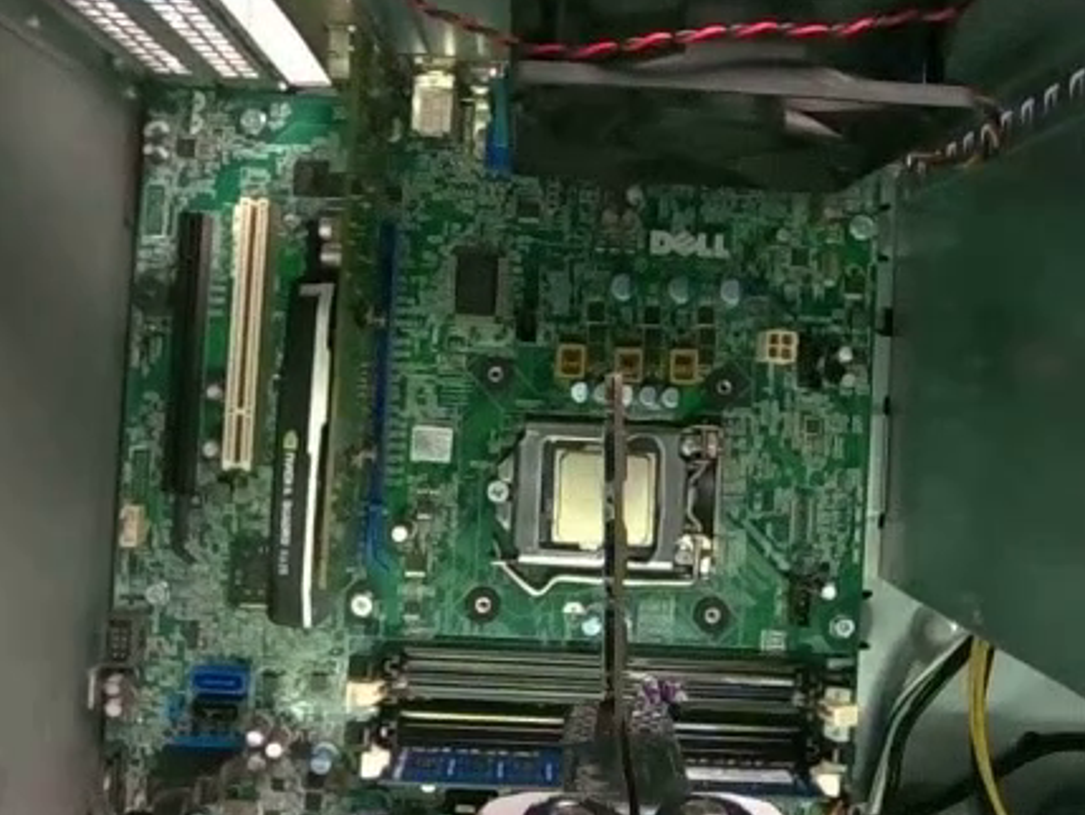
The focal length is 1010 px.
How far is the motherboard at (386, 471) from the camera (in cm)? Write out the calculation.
Real span ≈ 24.1 cm
Edges: (125, 456), (862, 499)
Span in the image = sqrt((862 - 125)^2 + (499 - 456)^2) = 738 px
Depth = focal length * real span / span in the image = 1010 * 24.1 / 738 = 33.0 cm
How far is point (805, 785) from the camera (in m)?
0.308
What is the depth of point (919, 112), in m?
0.199
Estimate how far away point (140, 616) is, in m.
0.317
